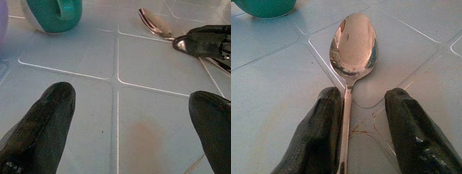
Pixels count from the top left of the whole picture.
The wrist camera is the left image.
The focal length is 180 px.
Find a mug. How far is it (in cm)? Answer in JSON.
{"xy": [52, 2], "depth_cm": 19.1}
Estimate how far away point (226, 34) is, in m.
0.19
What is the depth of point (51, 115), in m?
0.07
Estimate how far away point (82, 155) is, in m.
0.12
